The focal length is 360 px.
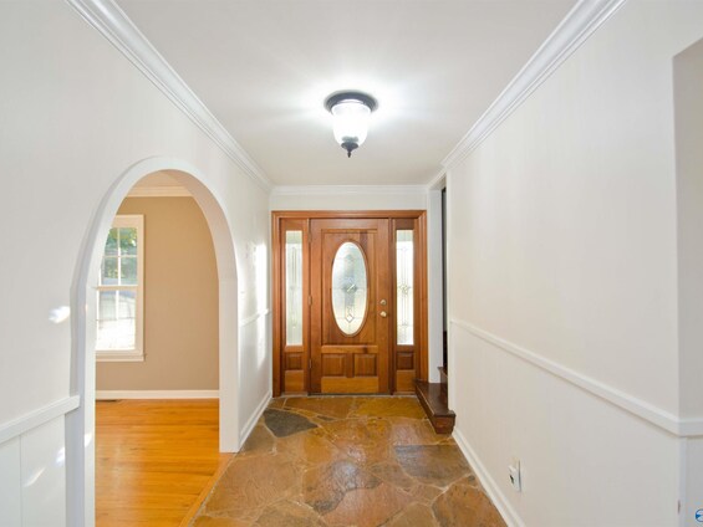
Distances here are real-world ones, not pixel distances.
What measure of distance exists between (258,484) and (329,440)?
2.45 ft

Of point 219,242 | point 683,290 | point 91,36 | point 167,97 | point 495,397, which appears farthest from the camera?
point 219,242

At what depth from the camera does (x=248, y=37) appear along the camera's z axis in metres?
1.51

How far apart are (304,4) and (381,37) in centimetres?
35

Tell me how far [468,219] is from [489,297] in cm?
69

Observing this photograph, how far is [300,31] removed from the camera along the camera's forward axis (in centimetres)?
148

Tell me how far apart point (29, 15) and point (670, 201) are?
192 centimetres

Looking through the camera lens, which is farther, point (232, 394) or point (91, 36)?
point (232, 394)

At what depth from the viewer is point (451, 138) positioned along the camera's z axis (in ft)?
8.88

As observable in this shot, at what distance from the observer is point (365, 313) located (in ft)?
13.8

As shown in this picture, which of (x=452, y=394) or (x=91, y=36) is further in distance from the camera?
(x=452, y=394)

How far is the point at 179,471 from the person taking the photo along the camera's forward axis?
2.59 m

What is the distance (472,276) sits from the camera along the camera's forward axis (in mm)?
2722

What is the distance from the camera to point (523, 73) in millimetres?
1781

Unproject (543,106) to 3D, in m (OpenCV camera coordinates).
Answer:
(0.89, -0.73, 1.70)

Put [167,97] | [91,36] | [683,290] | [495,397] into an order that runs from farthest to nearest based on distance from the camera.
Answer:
1. [495,397]
2. [167,97]
3. [91,36]
4. [683,290]

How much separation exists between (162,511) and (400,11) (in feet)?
9.46

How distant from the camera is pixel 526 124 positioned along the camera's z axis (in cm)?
186

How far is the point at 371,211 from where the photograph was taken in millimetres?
4155

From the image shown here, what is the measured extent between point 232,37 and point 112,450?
3144 millimetres

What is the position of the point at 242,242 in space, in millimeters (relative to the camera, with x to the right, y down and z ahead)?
(-932, -174, 3090)

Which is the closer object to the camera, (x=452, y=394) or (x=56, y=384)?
(x=56, y=384)

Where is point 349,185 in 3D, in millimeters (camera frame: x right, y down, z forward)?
(-29, -875, 4105)
